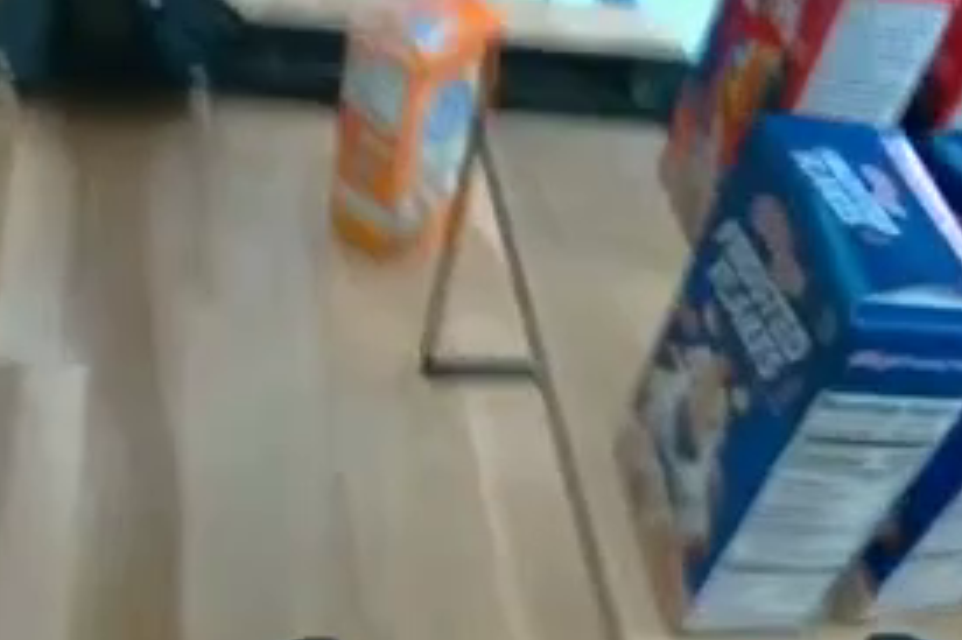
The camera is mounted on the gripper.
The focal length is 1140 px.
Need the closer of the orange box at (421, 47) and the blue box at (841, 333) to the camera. The closer one is the blue box.
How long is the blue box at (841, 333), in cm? I'd say 13.0 cm.
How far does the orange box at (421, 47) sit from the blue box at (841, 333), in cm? Just about 36.9 cm.
